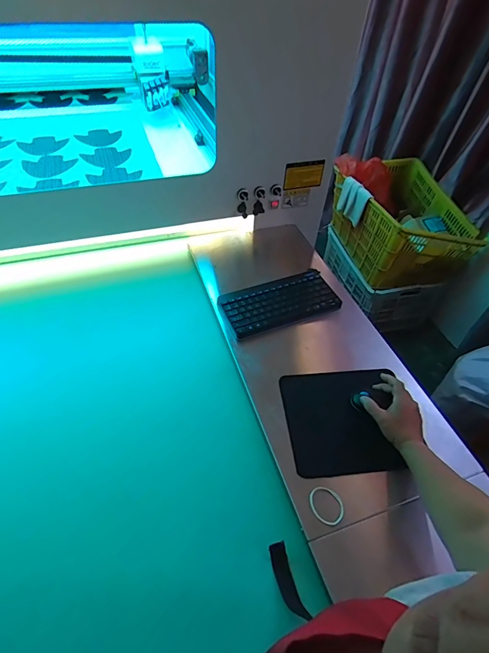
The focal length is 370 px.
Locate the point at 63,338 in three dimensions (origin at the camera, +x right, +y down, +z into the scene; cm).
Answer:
(-51.5, 3.4, 103.7)

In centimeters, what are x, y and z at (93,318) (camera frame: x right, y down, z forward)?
(-42.4, -2.2, 102.3)

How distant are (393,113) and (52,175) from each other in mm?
1639

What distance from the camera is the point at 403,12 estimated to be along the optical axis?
1.689 meters

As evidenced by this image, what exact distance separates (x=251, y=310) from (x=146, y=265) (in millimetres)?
359

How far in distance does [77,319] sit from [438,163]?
68.08 inches

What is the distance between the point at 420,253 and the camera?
5.547 feet

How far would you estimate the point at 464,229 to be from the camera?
5.666 ft

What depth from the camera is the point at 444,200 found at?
1.771 meters

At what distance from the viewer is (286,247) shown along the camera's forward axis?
1.178 m

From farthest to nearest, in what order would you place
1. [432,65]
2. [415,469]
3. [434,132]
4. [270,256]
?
[434,132], [432,65], [270,256], [415,469]

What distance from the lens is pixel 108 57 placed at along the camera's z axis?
183.0cm

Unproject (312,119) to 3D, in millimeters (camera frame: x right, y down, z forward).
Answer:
(176, -538, 949)

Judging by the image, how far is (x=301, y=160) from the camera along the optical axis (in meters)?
1.015

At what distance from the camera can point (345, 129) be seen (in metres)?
2.090

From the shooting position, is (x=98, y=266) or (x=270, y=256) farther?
(x=270, y=256)

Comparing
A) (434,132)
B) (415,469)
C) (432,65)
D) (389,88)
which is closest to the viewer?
(415,469)

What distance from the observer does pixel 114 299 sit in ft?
3.354

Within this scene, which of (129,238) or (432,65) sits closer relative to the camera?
(129,238)

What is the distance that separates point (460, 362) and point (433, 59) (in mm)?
1239

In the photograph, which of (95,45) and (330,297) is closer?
(330,297)

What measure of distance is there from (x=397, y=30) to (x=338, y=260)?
3.578 feet

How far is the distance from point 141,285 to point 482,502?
2.880 ft
